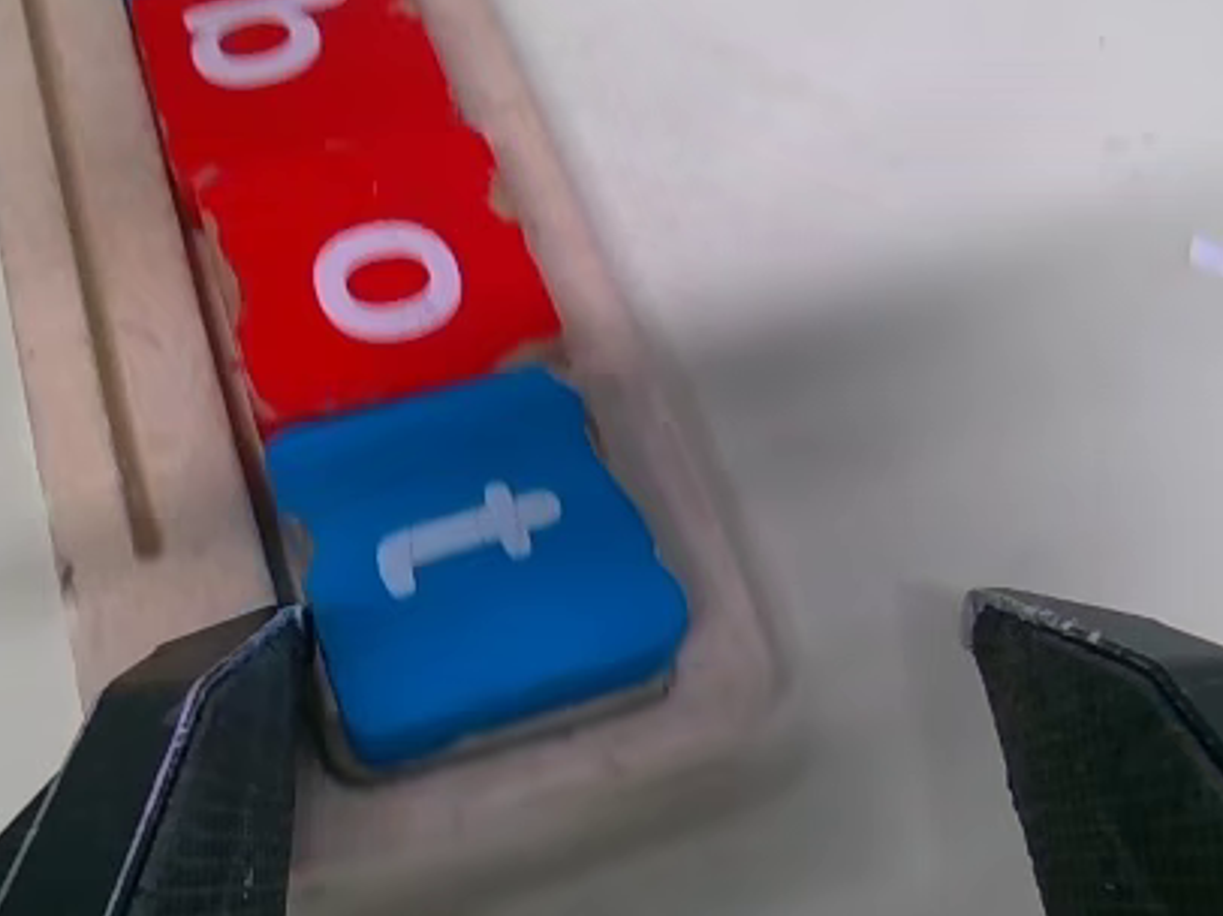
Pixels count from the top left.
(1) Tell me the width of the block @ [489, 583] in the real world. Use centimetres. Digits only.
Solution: 2.8
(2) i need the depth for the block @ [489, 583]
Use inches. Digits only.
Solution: 3.8
